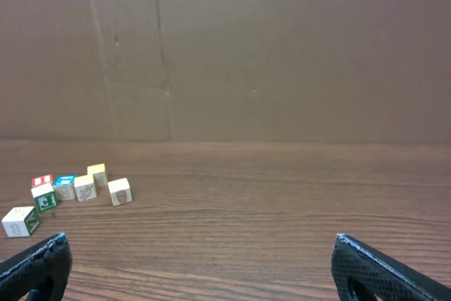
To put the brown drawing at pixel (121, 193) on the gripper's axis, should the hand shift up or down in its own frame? In the gripper frame, pointing straight at the brown drawing at pixel (121, 193) requires the gripper to move down.
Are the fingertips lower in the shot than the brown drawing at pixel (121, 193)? Yes.
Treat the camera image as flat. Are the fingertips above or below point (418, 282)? In the camera image, the fingertips are above point (418, 282).
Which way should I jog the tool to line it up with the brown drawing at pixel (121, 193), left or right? Compared with the jaws, the brown drawing at pixel (121, 193) is off to the left.
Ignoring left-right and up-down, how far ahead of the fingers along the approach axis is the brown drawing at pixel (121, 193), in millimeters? Moving straight along its axis, the tool tip reaches the level of the brown drawing at pixel (121, 193) after 286 millimeters.
